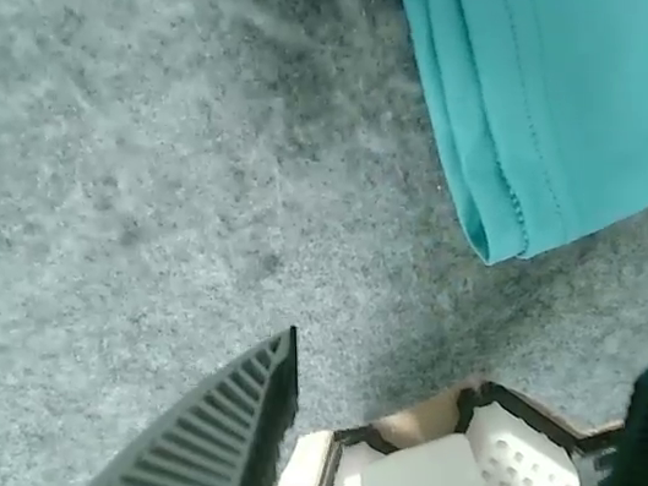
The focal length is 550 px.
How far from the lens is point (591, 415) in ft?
0.74

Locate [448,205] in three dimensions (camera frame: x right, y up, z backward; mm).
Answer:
(39, 12, -172)

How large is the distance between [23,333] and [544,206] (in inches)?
6.93

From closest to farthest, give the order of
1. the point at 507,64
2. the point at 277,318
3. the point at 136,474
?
the point at 136,474 → the point at 507,64 → the point at 277,318

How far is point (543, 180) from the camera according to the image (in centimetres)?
15.8

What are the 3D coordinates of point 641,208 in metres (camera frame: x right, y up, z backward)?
(0.099, 0.011, -0.169)

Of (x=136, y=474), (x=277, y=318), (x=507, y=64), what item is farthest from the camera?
(x=277, y=318)

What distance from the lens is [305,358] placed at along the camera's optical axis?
20.3cm

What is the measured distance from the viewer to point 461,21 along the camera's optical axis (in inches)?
5.59

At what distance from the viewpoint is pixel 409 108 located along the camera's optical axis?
15.6cm

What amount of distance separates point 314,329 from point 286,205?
50 mm

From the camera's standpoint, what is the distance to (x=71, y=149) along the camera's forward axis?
0.530 feet

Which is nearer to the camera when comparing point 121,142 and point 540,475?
point 121,142

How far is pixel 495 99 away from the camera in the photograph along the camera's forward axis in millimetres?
149

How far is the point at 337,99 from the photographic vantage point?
155mm

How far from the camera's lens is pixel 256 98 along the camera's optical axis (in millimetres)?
154

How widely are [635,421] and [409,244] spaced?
95 millimetres

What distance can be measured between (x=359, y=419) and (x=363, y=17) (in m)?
0.15

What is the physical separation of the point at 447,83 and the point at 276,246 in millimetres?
72

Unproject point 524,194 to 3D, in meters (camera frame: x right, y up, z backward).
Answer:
(0.058, 0.014, -0.158)

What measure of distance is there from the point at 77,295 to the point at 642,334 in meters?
0.20

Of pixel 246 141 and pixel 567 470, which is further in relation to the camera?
pixel 567 470

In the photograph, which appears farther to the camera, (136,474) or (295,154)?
(295,154)
